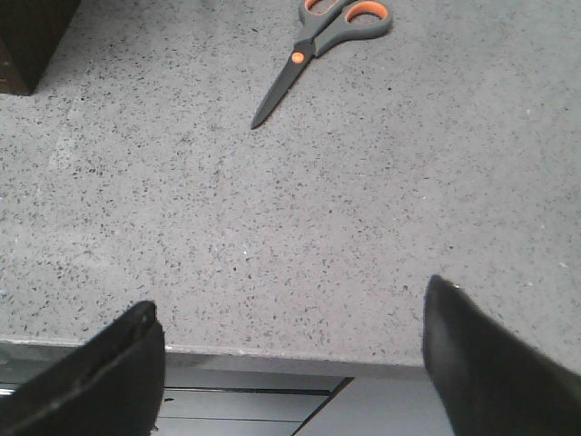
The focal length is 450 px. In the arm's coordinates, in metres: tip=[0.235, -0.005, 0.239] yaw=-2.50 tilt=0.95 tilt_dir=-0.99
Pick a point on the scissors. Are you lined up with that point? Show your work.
Scissors: at (328, 29)
Where the gripper would land if it went straight down: (278, 419)
Offset right in the picture ≈ 0.042 m
Offset up in the picture ≈ 0.304 m
Picture right, in the arm's axes = (cos(yaw), sin(yaw)) = (cos(-2.50), sin(-2.50)) = (-0.801, -0.598)
Picture up, in the arm's axes = (-sin(yaw), cos(yaw)) = (0.598, -0.801)
Move = offset right * picture right + offset up * picture up = 0.042 * (-0.801, -0.598) + 0.304 * (0.598, -0.801) = (0.148, -0.269) m
New position = tip + move = (0.235, -0.005) + (0.148, -0.269) = (0.383, -0.274) m
Distance to move = sqrt(0.148^2 + (-0.269)^2) = 0.307 m
Lined up (within 0.02 m)? 0.307 >= 0.02, so no
